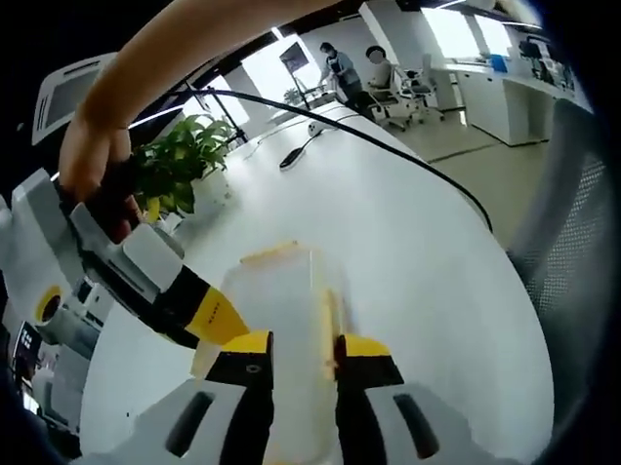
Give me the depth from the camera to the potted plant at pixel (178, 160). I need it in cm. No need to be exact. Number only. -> 42
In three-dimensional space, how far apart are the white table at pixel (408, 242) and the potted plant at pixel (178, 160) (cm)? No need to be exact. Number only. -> 52
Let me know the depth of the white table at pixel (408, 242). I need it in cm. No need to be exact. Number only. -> 22
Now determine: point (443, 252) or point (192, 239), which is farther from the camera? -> point (192, 239)
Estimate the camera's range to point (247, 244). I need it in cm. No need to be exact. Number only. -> 36
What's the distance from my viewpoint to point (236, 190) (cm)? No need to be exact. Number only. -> 64
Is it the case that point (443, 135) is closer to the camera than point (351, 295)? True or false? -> false
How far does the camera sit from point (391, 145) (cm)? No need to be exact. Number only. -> 41
